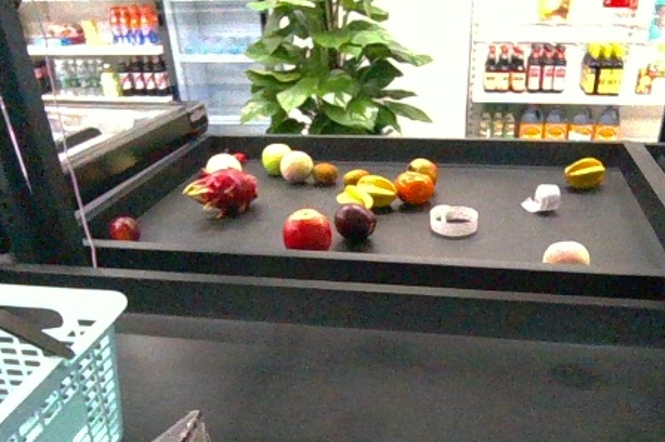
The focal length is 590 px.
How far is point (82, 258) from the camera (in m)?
1.009
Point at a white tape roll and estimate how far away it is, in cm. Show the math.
Location: (450, 220)
Edge pixels: (431, 221), (477, 221)
Size in the image = 477 - 431 = 46 px
True size ≈ 9.3 cm
Distance from the camera = focal length · true size / size in the image = 590 · 9.3 / 46 = 119.3 cm
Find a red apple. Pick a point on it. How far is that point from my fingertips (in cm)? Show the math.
Where the fingertips would meet: pixel (435, 426), depth ≈ 10.0 cm
Red apple: pixel (308, 230), depth ≈ 108.0 cm
Ahead = object depth - fingertip depth = 108.0 - 10.0 = 98.0 cm
Right of the fingertips ≈ -15.6 cm
Down from the fingertips ≈ -13.7 cm
Total distance = √(ahead² + right² + down²) = √(98.0² + (-15.6)² + (-13.7)²) = 100.2 cm
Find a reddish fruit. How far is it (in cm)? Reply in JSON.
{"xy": [123, 227], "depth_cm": 110.9}
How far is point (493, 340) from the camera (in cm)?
87.2
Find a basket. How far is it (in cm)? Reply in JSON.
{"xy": [37, 433], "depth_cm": 52.5}
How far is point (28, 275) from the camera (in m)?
0.942
